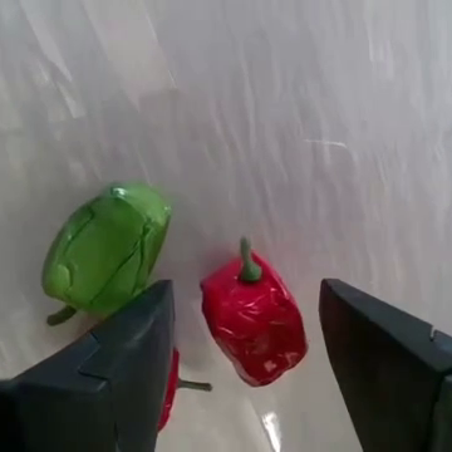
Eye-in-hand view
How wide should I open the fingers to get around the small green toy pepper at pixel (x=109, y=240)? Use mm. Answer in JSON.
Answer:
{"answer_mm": 25}
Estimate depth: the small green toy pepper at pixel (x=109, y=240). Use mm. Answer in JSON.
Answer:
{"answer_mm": 101}
